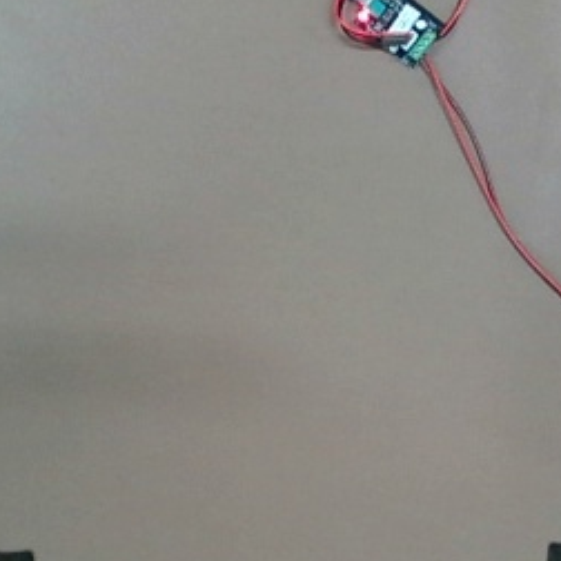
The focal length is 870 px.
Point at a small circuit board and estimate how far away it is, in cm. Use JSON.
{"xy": [406, 30], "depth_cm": 55.2}
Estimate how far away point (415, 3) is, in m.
0.556
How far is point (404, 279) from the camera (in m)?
0.586
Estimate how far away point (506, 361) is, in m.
0.593
